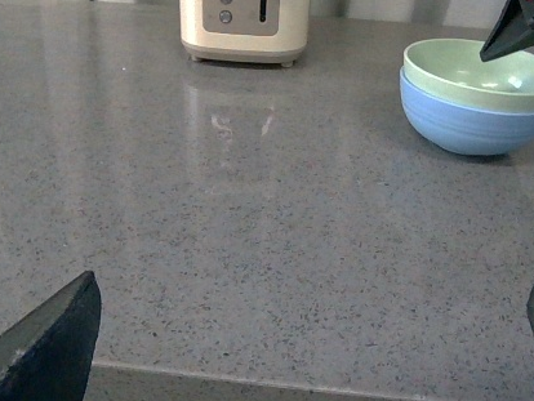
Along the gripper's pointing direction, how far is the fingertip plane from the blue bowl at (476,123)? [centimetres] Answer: 29.5 cm
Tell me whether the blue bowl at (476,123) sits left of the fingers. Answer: No
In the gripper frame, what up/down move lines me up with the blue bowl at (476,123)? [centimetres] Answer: Down by 9.1 cm
